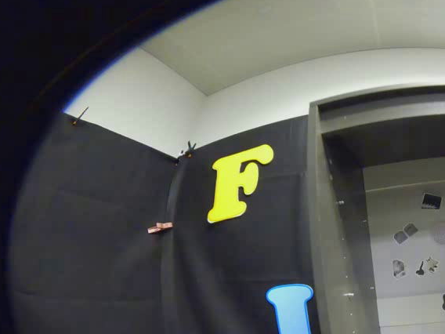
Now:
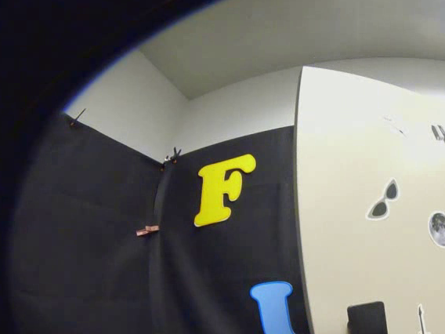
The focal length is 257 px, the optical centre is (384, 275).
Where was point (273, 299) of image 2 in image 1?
[291, 304]
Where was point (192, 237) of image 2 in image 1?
[206, 234]
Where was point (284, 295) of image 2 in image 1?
[304, 300]
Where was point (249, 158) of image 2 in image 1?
[266, 149]
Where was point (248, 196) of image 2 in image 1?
[265, 189]
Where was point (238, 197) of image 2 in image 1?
[254, 190]
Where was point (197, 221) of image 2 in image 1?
[211, 217]
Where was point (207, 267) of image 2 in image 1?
[220, 267]
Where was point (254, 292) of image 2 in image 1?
[271, 295]
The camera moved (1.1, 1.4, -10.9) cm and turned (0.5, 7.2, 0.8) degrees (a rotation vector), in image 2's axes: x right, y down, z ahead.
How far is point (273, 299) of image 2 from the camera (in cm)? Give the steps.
Match in image 1: (291, 304)
Lens distortion: too large to triangulate
Depth by eye ≈ 72.7 cm
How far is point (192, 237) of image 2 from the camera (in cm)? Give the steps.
Match in image 1: (206, 234)
Lens distortion: too large to triangulate
Depth by eye ≈ 72.5 cm
